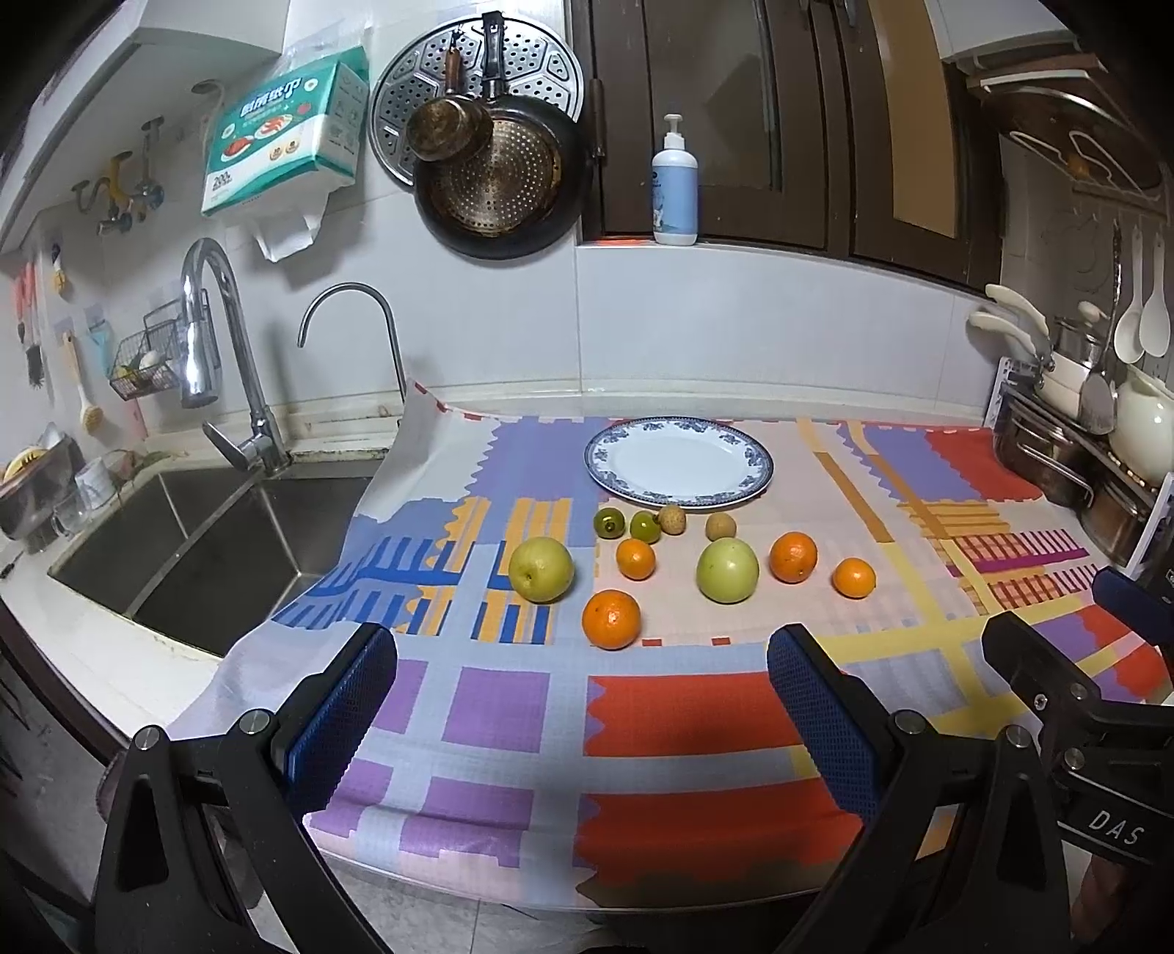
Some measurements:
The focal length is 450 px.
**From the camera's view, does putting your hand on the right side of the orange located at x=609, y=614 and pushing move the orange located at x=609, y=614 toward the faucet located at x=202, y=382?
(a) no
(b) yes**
b

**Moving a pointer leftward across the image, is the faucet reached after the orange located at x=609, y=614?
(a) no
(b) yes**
b

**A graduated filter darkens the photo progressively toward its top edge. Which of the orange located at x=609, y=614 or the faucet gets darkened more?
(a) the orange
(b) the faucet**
b

